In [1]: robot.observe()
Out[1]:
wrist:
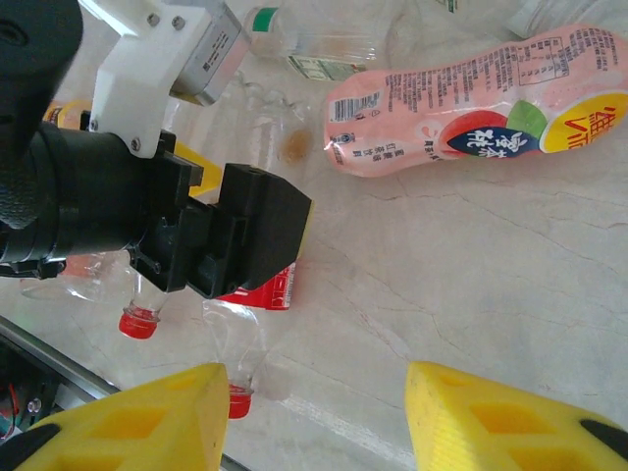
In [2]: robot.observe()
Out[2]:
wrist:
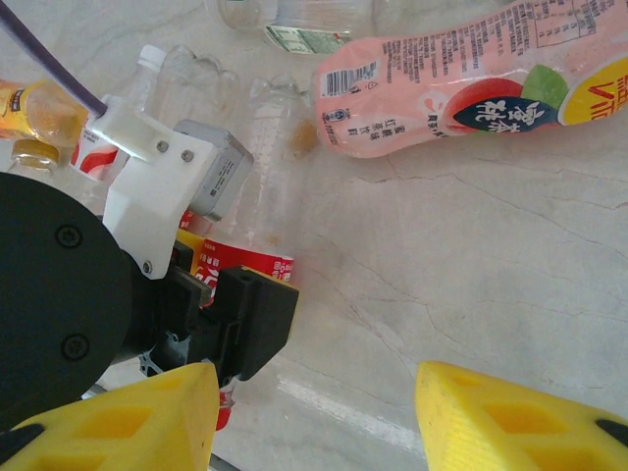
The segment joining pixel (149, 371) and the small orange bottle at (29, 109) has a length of twelve inches.
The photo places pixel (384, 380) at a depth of ten inches.
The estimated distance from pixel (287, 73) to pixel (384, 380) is ten inches.
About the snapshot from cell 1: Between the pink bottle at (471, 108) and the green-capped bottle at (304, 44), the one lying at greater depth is the green-capped bottle.
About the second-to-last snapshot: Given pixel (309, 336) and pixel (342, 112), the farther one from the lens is pixel (309, 336).
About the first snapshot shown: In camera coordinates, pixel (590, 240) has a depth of nine inches.
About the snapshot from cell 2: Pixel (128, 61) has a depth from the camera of sixteen inches.
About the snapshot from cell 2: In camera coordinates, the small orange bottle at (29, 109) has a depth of fourteen inches.
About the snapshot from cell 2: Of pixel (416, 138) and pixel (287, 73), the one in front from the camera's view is pixel (416, 138).
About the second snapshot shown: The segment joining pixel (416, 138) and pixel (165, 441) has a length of eight inches.
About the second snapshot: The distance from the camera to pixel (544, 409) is three inches.
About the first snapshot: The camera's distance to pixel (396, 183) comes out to eleven inches.
